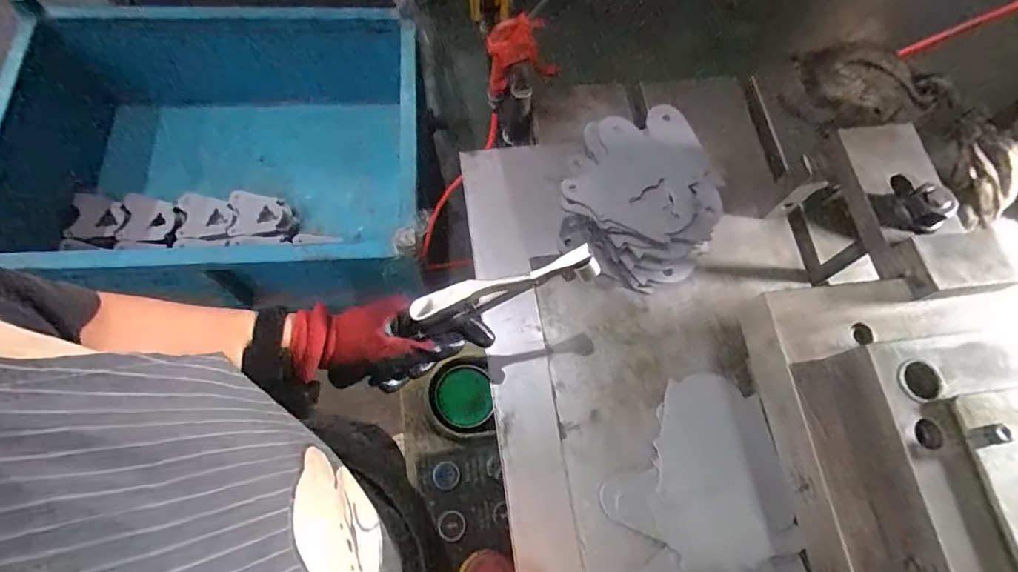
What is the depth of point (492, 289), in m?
0.419
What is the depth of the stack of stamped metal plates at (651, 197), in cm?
58.3
